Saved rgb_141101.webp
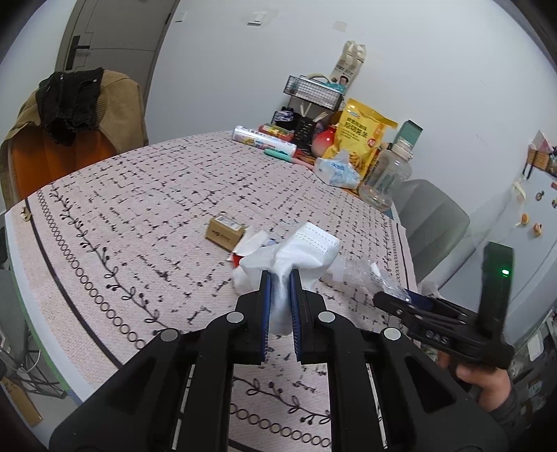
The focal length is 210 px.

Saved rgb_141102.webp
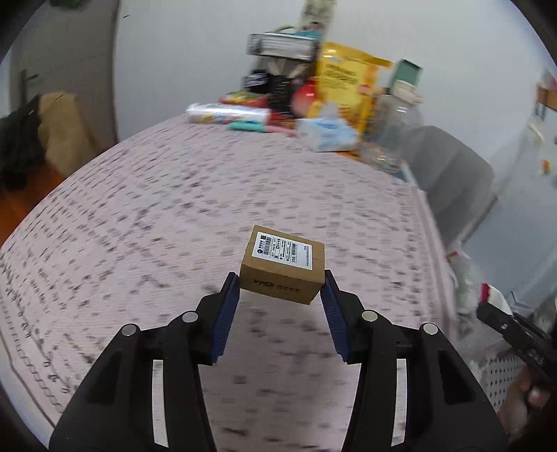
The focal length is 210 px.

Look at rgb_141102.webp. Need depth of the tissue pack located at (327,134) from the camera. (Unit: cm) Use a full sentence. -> The camera sees the tissue pack located at (327,134) at a depth of 42.9 cm.
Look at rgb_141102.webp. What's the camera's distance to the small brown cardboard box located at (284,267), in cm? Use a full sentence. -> In camera coordinates, the small brown cardboard box located at (284,267) has a depth of 11.1 cm.
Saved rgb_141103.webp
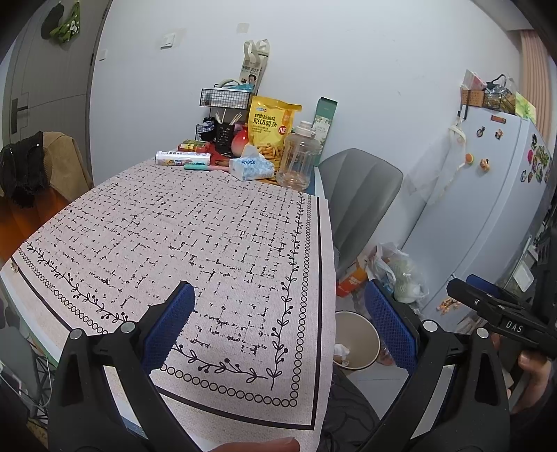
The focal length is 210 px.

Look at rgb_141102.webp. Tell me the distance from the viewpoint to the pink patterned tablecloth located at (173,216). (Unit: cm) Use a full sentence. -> The pink patterned tablecloth located at (173,216) has a depth from the camera of 24.1 cm.
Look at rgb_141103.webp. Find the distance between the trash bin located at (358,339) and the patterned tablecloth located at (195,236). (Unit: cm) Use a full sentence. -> In the real scene, the trash bin located at (358,339) and the patterned tablecloth located at (195,236) are separated by 72.4 cm, point to point.
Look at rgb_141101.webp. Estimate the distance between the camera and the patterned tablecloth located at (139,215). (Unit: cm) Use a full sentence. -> The patterned tablecloth located at (139,215) lies at roughly 25.8 cm from the camera.
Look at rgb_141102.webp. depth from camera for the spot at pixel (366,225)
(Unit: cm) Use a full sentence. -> The distance between the camera and the spot at pixel (366,225) comes out to 30.1 cm.
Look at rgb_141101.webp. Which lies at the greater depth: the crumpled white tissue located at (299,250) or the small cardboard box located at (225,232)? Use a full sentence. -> Seen from the camera, of the crumpled white tissue located at (299,250) and the small cardboard box located at (225,232) the further one is the small cardboard box.
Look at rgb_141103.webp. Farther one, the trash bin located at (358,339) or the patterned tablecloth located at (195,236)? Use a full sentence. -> Comparing how far the trash bin located at (358,339) and the patterned tablecloth located at (195,236) are from the camera, the farther is the trash bin.
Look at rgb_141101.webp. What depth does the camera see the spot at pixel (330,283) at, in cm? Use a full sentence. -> By my estimate, the spot at pixel (330,283) is 29.8 cm from the camera.
